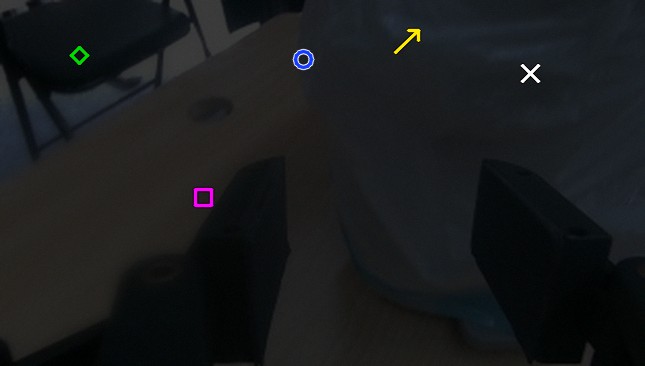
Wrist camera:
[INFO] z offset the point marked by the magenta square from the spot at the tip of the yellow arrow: 25.0 centimeters.
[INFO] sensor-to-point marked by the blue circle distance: 21.9 centimeters.
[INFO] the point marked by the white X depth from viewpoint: 15.1 centimeters.
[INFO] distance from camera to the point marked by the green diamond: 92.7 centimeters.
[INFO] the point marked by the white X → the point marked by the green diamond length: 98.5 centimeters.
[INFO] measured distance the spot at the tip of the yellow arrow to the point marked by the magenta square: 29.2 centimeters.
